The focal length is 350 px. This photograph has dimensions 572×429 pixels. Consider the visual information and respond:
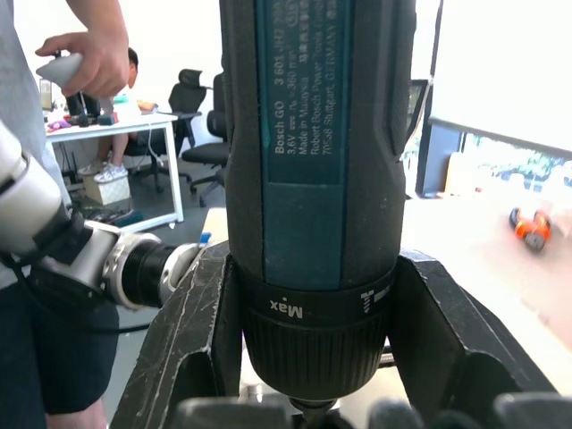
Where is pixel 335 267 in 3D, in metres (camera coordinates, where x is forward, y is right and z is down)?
(0.067, 0.009, 0.011)

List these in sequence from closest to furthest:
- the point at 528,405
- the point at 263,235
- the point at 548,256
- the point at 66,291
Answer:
the point at 528,405
the point at 263,235
the point at 66,291
the point at 548,256

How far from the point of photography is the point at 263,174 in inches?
2.54

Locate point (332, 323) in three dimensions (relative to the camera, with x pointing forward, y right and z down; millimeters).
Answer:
(71, 9, 23)

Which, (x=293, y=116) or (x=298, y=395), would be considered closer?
(x=293, y=116)

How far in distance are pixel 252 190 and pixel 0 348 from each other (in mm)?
577

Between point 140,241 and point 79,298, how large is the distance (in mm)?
68

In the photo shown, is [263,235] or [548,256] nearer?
[263,235]

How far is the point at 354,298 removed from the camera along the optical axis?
70 mm

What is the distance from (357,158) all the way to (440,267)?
3.3 centimetres

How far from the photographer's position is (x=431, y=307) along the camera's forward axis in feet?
0.215

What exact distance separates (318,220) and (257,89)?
0.026 m

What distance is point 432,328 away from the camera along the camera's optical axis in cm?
6.5

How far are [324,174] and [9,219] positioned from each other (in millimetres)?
278

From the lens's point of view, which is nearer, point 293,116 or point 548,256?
point 293,116

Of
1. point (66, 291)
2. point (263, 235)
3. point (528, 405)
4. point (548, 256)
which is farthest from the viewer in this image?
point (548, 256)

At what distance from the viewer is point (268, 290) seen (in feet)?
0.236

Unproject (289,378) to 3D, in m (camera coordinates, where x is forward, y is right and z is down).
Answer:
(0.082, 0.001, 0.039)

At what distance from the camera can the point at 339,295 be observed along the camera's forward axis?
0.069 m

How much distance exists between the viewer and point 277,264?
0.069m

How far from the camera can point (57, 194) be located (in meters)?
0.277

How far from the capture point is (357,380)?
8.4 centimetres

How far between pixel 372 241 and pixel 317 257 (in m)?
0.011
